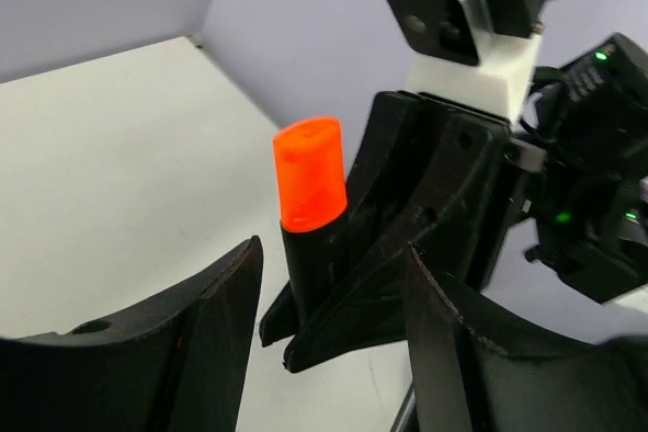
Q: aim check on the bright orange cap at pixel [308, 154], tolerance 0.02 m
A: No
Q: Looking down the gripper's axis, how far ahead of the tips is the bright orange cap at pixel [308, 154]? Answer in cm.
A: Around 1.3 cm to go.
